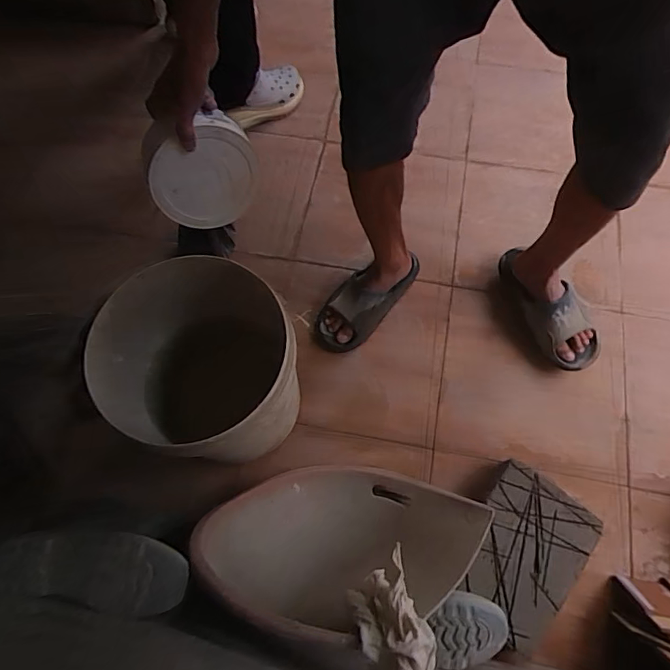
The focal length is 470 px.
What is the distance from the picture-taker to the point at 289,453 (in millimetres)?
1008

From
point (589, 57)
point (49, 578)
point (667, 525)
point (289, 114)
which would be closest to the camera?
point (589, 57)

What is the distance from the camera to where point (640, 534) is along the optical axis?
93.1 centimetres

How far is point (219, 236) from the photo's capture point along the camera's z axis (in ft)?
3.579

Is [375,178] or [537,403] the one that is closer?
[375,178]

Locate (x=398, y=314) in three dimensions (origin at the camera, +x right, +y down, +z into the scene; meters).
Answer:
(0.152, -0.049, 1.127)

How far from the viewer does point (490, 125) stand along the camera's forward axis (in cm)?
138.2

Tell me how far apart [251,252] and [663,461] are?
1020mm

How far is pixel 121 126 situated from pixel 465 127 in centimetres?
100.8

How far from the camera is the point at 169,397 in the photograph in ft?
2.899

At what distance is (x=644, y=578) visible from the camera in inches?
35.46

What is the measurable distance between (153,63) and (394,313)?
120.7 cm

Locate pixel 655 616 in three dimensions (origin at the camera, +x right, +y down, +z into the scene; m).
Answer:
(0.541, 0.474, 0.797)

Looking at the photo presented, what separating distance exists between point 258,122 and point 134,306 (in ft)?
2.316

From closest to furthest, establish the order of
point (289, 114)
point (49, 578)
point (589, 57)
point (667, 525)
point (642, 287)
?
1. point (589, 57)
2. point (49, 578)
3. point (667, 525)
4. point (642, 287)
5. point (289, 114)

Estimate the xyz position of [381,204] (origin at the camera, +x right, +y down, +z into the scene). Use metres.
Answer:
(0.082, -0.230, 0.830)

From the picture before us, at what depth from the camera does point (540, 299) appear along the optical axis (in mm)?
998

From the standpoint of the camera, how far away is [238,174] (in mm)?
760

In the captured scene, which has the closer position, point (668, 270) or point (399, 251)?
point (399, 251)

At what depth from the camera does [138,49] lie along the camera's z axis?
1540 millimetres

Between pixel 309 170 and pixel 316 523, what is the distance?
90.1 cm

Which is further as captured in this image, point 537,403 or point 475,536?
point 537,403

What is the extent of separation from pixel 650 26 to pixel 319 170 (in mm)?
879
